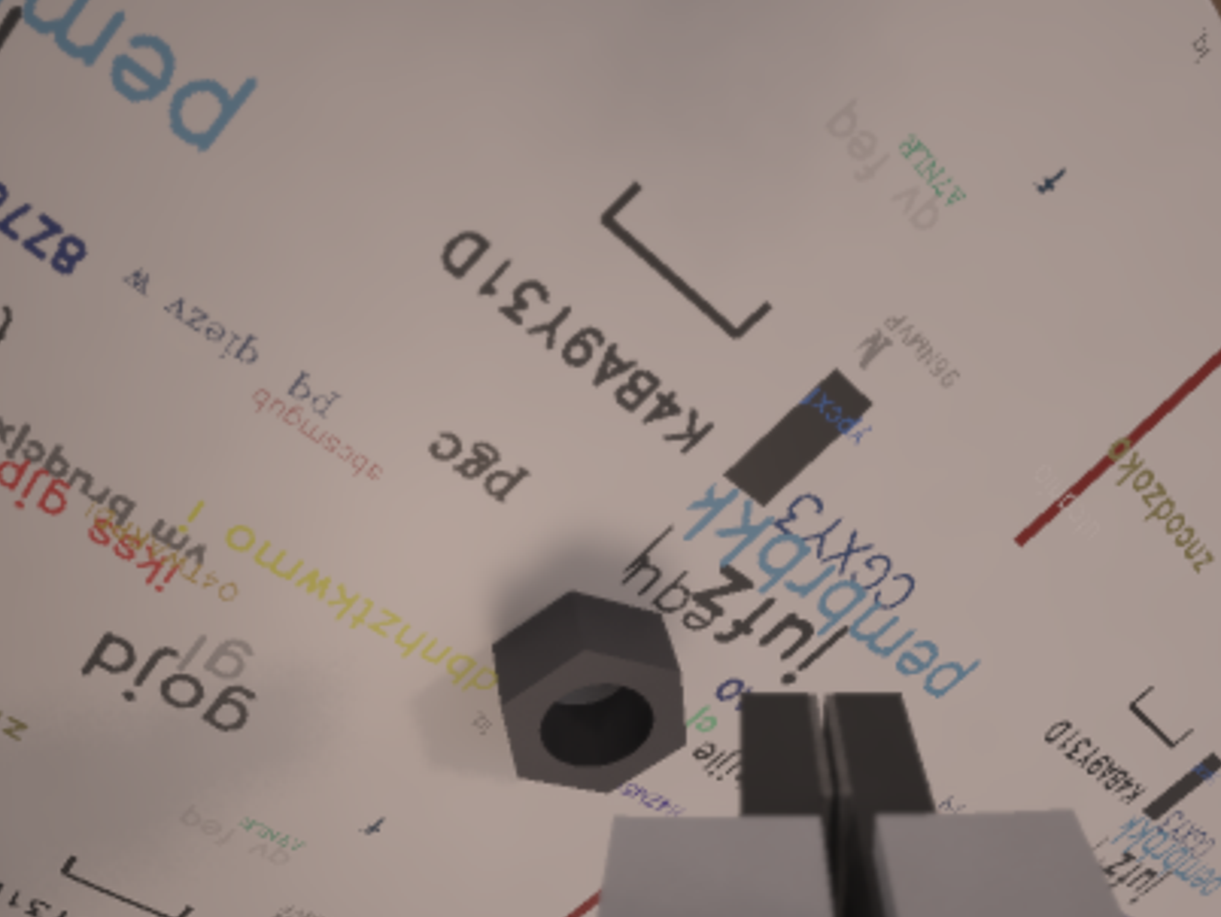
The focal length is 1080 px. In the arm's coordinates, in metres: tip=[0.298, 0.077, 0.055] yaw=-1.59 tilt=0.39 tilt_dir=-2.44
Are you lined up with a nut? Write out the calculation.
Nut: pixel (608, 724)
Going straight down, the gripper lands at: (679, 451)
Gap right in the picture ≈ -0.017 m
Gap up in the picture ≈ -0.054 m
Picture right, in the arm's axes = (cos(yaw), sin(yaw)) = (cos(-1.59), sin(-1.59)) = (-0.019, -1.000)
Picture up, in the arm's axes = (-sin(yaw), cos(yaw)) = (1.000, -0.019)
Move = gap right × picture right + gap up × picture up = -0.017 × (-0.019, -1.000) + (-0.054) × (1.000, -0.019) = (-0.054, 0.018) m
New position = tip + move = (0.298, 0.077) + (-0.054, 0.018) = (0.244, 0.095) m
Distance to move = √((-0.054)² + 0.018²) = 0.057 m
Lined up (within 0.02 m)? 0.057 ≥ 0.02, so no
